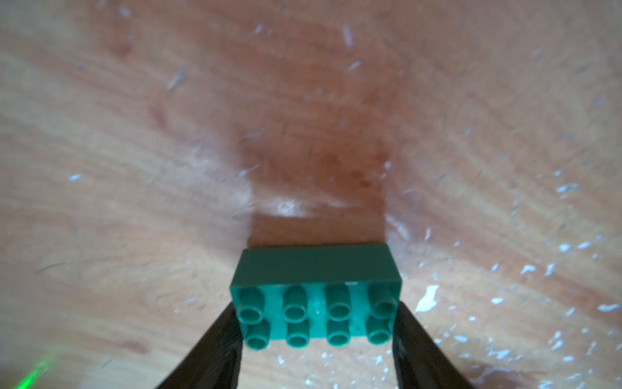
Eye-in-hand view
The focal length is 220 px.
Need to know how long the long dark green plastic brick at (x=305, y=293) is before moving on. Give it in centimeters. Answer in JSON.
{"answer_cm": 6.1}
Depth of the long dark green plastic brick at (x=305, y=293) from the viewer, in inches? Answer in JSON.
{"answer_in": 3.1}
